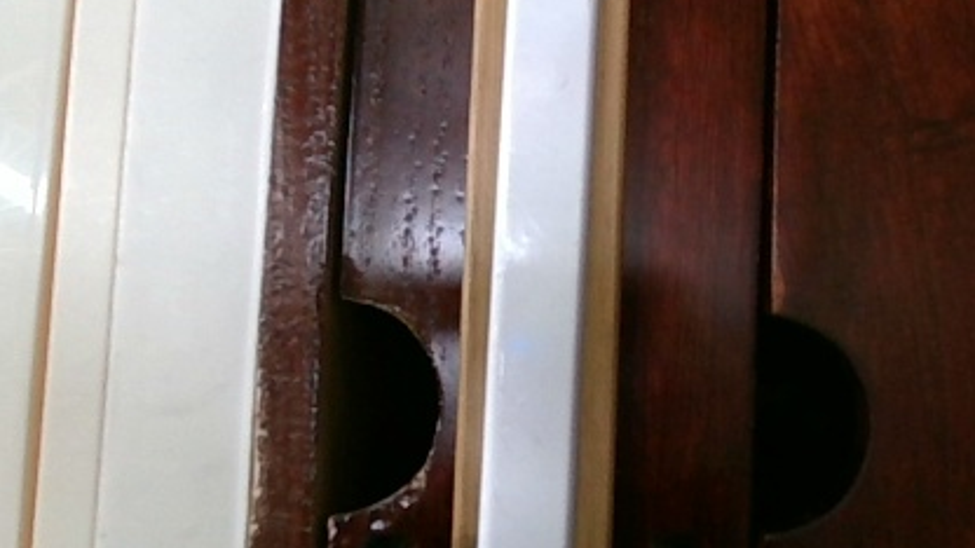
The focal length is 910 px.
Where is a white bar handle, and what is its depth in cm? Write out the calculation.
Pixel: (537, 347)
Edge pixels: (490, 348), (579, 352)
Span in pixels = sqrt((579 - 490)^2 + (352 - 348)^2) = 89 px
Physical span: about 1.4 cm
Distance from the camera = focal length * physical span / span in pixels = 910 * 1.4 / 89 = 14.3 cm
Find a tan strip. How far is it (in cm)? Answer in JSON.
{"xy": [610, 134], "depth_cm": 16.0}
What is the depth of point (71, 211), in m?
0.17
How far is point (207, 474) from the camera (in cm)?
17.2
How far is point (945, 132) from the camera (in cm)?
17.5
